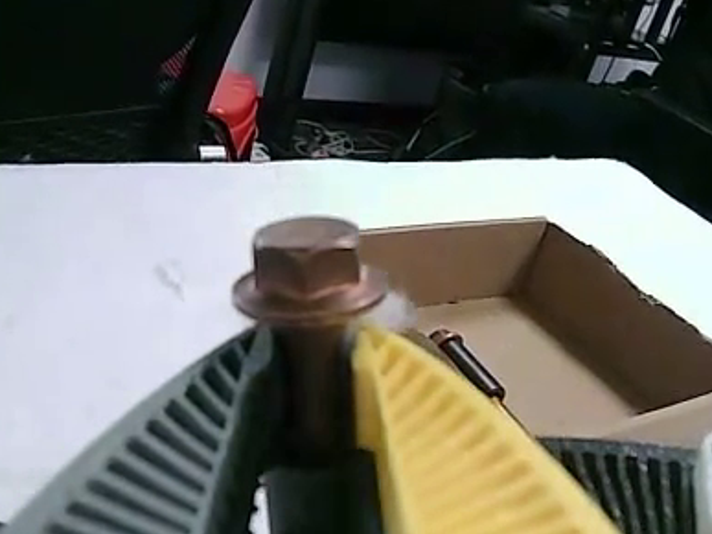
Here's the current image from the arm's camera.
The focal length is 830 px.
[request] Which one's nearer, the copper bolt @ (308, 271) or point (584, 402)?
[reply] The copper bolt @ (308, 271)
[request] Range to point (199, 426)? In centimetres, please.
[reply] 10.1 centimetres
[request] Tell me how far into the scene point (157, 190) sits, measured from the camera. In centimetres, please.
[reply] 42.6 centimetres
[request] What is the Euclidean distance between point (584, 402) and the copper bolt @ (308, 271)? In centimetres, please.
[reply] 31.2 centimetres
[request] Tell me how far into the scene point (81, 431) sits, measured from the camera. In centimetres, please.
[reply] 28.4 centimetres
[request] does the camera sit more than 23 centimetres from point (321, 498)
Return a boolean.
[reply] False
